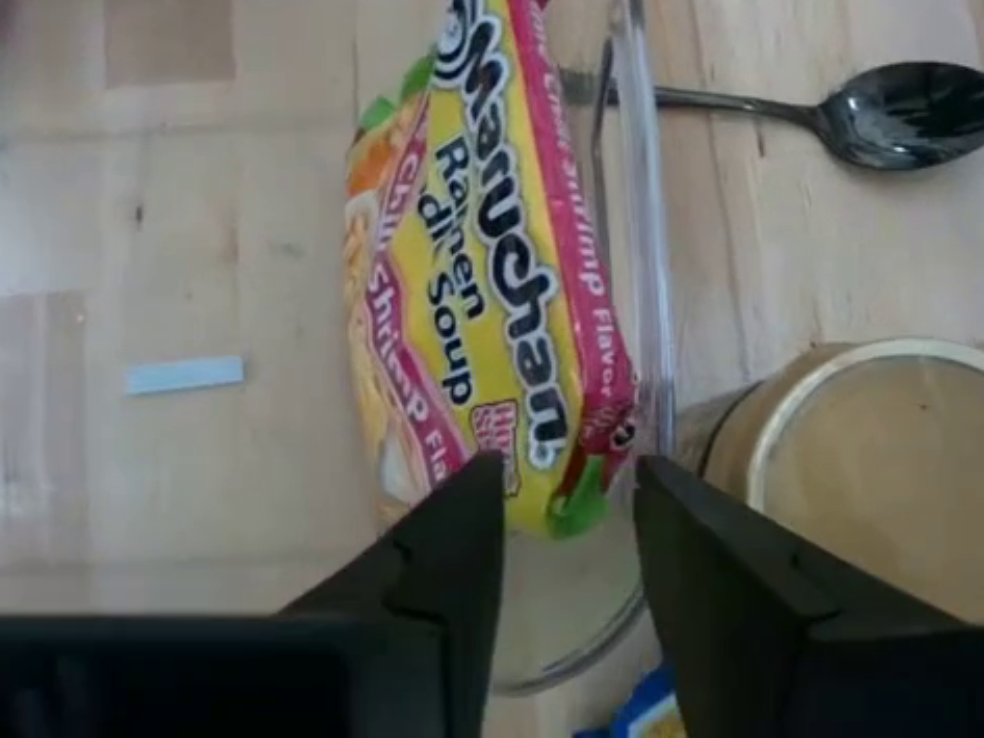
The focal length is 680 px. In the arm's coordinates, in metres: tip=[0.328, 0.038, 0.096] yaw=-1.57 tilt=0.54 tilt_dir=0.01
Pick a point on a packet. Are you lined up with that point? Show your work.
Packet: pixel (494, 371)
Going straight down, the gripper lands at: (568, 482)
Gap right in the picture ≈ -0.013 m
Gap up in the picture ≈ 0.021 m
Picture right, in the arm's axes = (cos(yaw), sin(yaw)) = (cos(-1.57), sin(-1.57)) = (0.001, -1.000)
Picture up, in the arm's axes = (-sin(yaw), cos(yaw)) = (1.000, 0.001)
Move = gap right × picture right + gap up × picture up = -0.013 × (0.001, -1.000) + 0.021 × (1.000, 0.001) = (0.021, 0.013) m
Goal = tip + move = (0.328, 0.038) + (0.021, 0.013) = (0.349, 0.051) m
Length of the move = √(0.021² + 0.013²) = 0.025 m
Lined up (within 0.02 m)? 0.025 ≥ 0.02, so no
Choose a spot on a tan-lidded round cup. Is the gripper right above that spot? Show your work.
Tan-lidded round cup: pixel (899, 447)
Going straight down, the gripper lands at: (568, 482)
Gap right in the picture ≈ 0.053 m
Gap up in the picture ≈ 0.005 m
Picture right, in the arm's axes = (cos(yaw), sin(yaw)) = (cos(-1.57), sin(-1.57)) = (0.001, -1.000)
Picture up, in the arm's axes = (-sin(yaw), cos(yaw)) = (1.000, 0.001)
Move = gap right × picture right + gap up × picture up = 0.053 × (0.001, -1.000) + 0.005 × (1.000, 0.001) = (0.005, -0.053) m
Goal = tip + move = (0.328, 0.038) + (0.005, -0.053) = (0.333, -0.015) m
Length of the move = √(0.005² + (-0.053)²) = 0.053 m
Lined up (within 0.02 m)? 0.053 ≥ 0.02, so no
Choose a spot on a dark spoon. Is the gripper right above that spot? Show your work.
Dark spoon: pixel (914, 113)
Going straight down, the gripper lands at: (568, 482)
Gap right in the picture ≈ 0.118 m
Gap up in the picture ≈ 0.117 m
Picture right, in the arm's axes = (cos(yaw), sin(yaw)) = (cos(-1.57), sin(-1.57)) = (0.001, -1.000)
Picture up, in the arm's axes = (-sin(yaw), cos(yaw)) = (1.000, 0.001)
Move = gap right × picture right + gap up × picture up = 0.118 × (0.001, -1.000) + 0.117 × (1.000, 0.001) = (0.117, -0.118) m
Goal = tip + move = (0.328, 0.038) + (0.117, -0.118) = (0.445, -0.080) m
Length of the move = √(0.117² + (-0.118)²) = 0.166 m
Lined up (within 0.02 m)? 0.166 ≥ 0.02, so no
